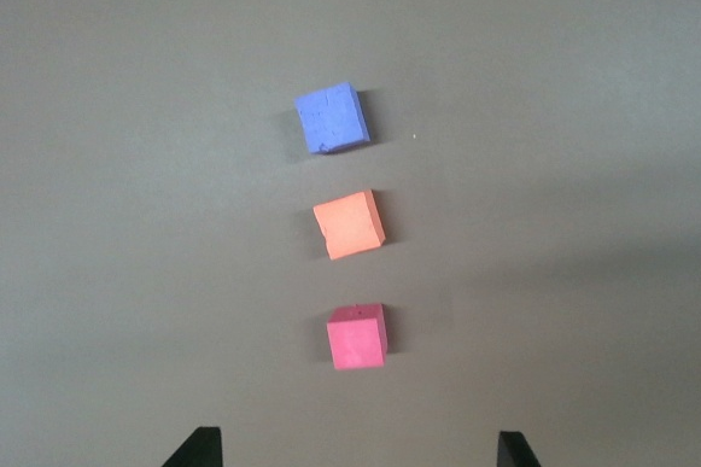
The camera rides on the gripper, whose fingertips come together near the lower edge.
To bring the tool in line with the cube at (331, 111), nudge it left.
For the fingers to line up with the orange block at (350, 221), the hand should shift 3.5 cm left.
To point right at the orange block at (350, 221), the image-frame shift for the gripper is up.
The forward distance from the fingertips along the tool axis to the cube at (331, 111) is 34.7 cm.
